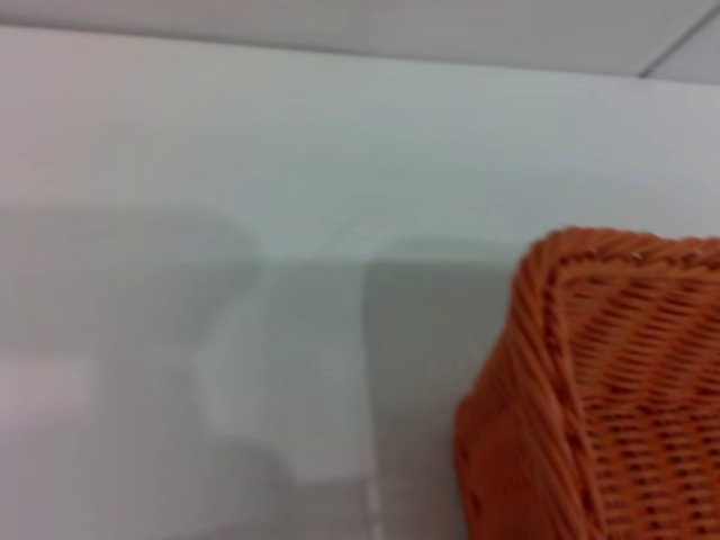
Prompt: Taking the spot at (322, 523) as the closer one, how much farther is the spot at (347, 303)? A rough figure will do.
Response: 4 cm.

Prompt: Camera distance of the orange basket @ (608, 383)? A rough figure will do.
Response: 28 cm.

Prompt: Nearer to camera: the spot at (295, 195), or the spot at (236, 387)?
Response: The spot at (236, 387).

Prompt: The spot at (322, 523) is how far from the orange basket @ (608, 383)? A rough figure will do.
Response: 13 cm.

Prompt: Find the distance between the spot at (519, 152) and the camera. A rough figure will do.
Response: 34 cm.

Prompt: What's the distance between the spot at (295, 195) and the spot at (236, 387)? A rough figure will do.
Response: 9 cm.

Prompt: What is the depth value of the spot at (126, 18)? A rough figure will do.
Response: 29 cm.

